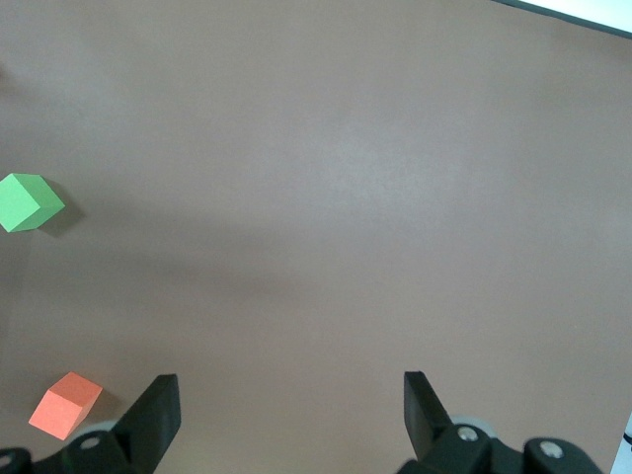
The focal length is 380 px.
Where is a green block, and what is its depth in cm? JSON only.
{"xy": [30, 202], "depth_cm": 54.1}
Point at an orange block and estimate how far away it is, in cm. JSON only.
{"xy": [64, 407], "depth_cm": 58.1}
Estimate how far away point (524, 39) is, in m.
0.597
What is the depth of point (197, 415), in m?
0.658
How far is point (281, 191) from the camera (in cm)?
61.4
